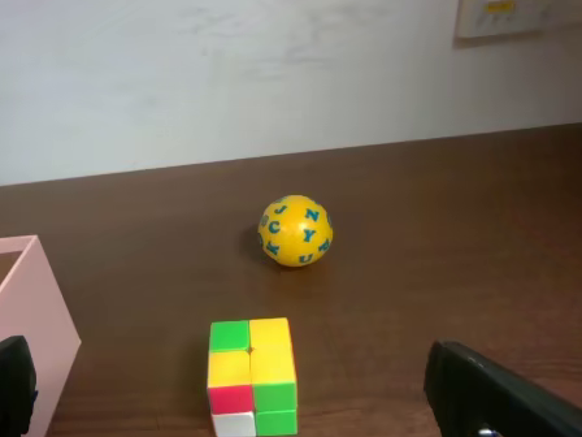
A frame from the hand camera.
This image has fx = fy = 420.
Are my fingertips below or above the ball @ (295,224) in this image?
below
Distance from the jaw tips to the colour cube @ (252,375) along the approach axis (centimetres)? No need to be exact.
10 cm
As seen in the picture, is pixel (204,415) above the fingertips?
no
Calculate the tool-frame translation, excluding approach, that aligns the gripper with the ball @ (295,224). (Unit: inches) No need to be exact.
2 in to the right and 4 in down
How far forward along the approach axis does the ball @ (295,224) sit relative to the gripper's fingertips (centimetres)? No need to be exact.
25 cm
